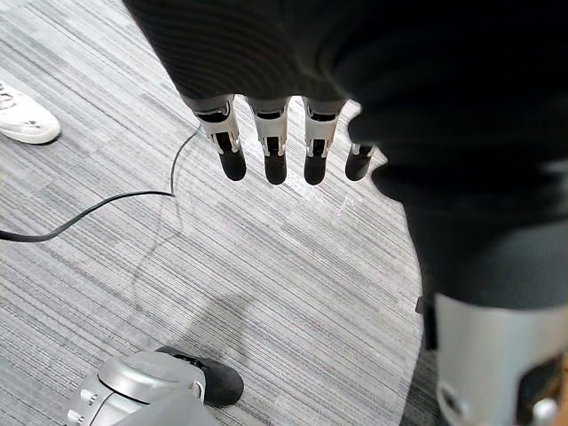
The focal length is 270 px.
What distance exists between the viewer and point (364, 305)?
2.261 feet

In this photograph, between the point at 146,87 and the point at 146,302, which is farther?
the point at 146,87

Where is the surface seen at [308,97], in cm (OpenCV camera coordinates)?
(0.6, -4.8, 10.4)

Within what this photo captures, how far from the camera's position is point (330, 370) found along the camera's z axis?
1.954 ft

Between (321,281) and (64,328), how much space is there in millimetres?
518

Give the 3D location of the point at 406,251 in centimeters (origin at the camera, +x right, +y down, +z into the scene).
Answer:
(35.3, 9.1, 82.1)

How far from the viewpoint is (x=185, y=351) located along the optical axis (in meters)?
0.52

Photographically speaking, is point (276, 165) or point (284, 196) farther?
point (284, 196)

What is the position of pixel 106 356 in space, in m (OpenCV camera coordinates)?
(-0.329, 0.238, 0.472)

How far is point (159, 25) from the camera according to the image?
64mm

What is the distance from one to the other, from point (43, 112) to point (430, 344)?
79.5cm

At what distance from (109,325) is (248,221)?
1.134ft

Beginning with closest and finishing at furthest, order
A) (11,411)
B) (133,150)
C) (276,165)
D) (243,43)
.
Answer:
(243,43), (276,165), (11,411), (133,150)

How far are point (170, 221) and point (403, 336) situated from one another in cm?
64.3

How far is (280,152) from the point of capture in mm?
177

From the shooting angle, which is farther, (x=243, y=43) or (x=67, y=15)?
(x=67, y=15)

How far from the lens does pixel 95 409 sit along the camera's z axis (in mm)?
263

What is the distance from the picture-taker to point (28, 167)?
0.55 metres

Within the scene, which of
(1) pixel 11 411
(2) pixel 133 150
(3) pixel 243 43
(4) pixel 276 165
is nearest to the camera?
(3) pixel 243 43

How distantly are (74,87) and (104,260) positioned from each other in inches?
17.76

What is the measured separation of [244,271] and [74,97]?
0.58m

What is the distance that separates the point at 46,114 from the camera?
1.857ft

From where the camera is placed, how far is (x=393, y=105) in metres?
0.05
